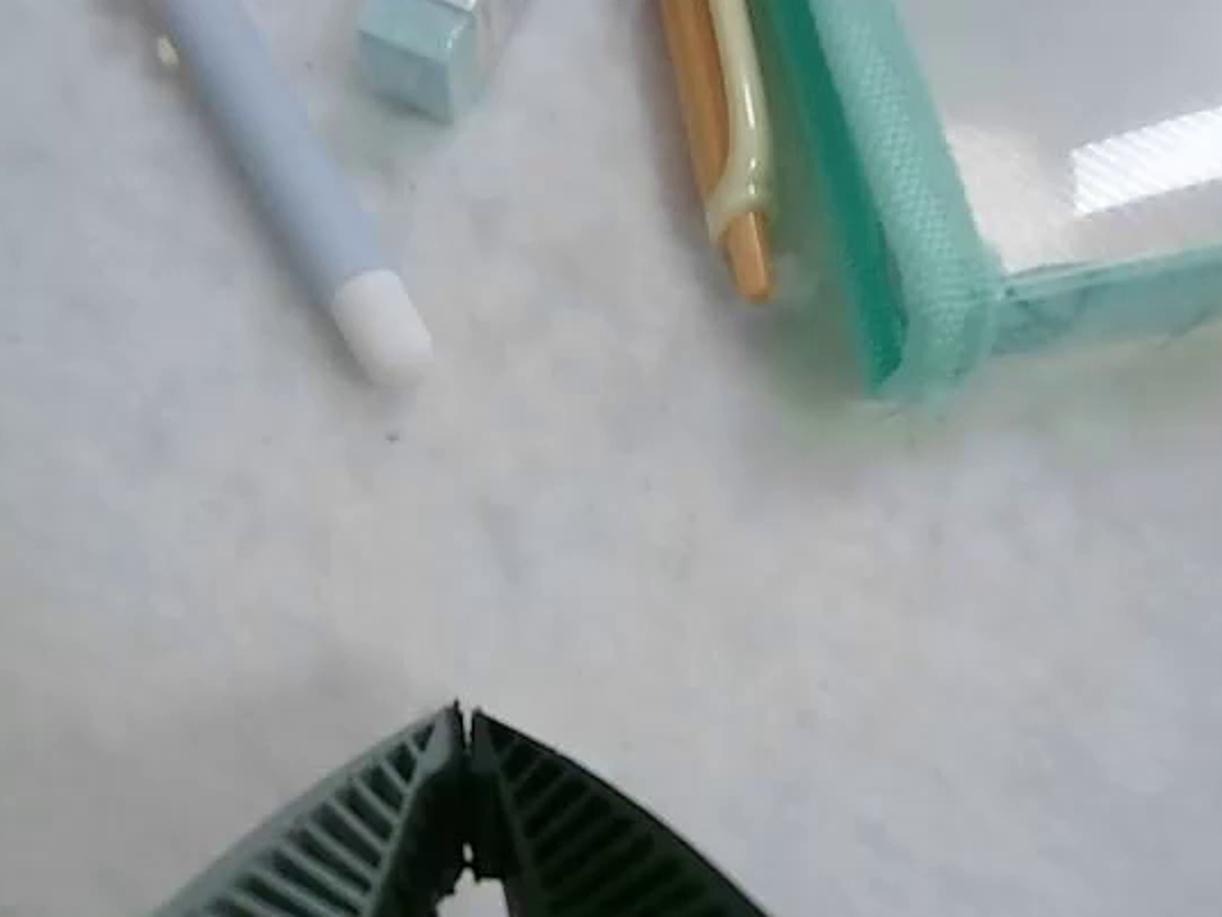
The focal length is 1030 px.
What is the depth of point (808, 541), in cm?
17.8
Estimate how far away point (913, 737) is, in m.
0.17
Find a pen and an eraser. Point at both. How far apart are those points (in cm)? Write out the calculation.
Pen: at (712, 37), depth ≈ 18.4 cm
Eraser: at (427, 44), depth ≈ 17.6 cm
Gap across the image ≈ 5.0 cm
Depth gap = 18.4 - 17.6 = 0.8 cm
Distance = sqrt(gap across the image^2 + depth gap^2) = sqrt(5.0^2 + 0.8^2) = 5.1 cm
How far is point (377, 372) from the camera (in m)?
0.18
